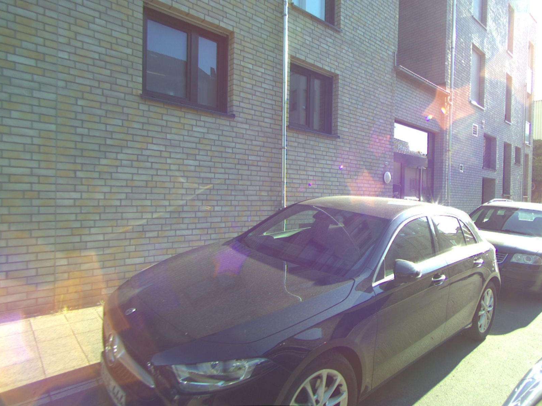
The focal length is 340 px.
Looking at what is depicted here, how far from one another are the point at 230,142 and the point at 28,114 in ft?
8.37

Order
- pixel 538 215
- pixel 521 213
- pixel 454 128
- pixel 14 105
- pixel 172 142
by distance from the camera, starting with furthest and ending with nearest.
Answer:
pixel 454 128
pixel 521 213
pixel 538 215
pixel 172 142
pixel 14 105

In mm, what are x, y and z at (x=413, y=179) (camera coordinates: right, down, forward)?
(5465, -874, 12814)

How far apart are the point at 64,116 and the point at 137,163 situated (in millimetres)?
924

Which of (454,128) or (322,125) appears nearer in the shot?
(322,125)

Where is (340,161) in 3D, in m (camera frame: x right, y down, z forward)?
(1.45, -0.84, 6.98)

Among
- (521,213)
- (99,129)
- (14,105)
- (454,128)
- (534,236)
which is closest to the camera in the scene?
(14,105)

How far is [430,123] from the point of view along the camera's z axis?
32.2 ft

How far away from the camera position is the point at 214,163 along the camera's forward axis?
5042 millimetres

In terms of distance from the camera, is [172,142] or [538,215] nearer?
[172,142]

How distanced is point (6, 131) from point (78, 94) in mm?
815

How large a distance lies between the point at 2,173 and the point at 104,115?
1.20 meters

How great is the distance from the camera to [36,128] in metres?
3.63

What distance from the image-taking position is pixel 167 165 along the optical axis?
15.0 ft

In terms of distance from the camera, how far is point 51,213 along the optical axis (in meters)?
3.75

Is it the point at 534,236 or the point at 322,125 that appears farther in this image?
the point at 322,125

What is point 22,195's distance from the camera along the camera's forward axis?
357 centimetres

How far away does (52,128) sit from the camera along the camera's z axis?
3724mm

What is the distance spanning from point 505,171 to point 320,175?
11982 millimetres

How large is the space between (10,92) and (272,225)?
3008 mm

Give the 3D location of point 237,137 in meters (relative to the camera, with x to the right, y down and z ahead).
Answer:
(-0.52, -1.00, 5.30)

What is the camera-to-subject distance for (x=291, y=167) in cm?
604

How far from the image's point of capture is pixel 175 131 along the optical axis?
4.64 m
